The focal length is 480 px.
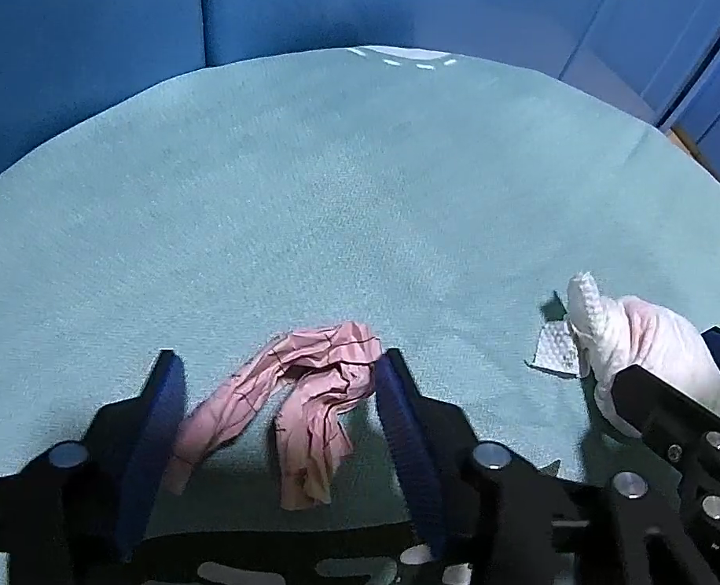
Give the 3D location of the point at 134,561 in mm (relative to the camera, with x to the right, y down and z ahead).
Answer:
(-60, 79, 112)

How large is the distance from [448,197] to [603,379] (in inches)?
3.56

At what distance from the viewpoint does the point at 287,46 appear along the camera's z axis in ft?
0.720

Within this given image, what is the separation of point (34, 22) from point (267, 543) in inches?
7.64

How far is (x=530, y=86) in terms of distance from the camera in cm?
23.0

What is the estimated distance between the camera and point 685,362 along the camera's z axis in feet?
0.479

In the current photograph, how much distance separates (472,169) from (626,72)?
543 mm

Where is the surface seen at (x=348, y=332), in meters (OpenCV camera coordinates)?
(-0.003, 0.011, 0.133)

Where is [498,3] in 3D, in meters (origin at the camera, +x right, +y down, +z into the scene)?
(0.103, -0.191, 0.280)

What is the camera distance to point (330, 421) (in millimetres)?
133

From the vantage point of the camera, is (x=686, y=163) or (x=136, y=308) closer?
(x=136, y=308)

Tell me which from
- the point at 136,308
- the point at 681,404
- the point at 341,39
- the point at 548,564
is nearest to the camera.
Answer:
the point at 548,564

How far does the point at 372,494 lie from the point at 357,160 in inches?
4.78

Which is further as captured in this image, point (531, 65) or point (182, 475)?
point (531, 65)

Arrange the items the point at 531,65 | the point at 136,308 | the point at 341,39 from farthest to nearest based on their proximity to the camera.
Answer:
1. the point at 531,65
2. the point at 341,39
3. the point at 136,308

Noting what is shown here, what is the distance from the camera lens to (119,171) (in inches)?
6.43

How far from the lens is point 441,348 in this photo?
15.8cm

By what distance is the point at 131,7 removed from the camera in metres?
0.150

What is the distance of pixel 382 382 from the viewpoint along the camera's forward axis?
11.7 cm

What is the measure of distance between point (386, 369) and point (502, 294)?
75 millimetres

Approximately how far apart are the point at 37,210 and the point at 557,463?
0.207m

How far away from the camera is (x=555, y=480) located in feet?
0.261

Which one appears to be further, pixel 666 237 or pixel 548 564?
pixel 666 237
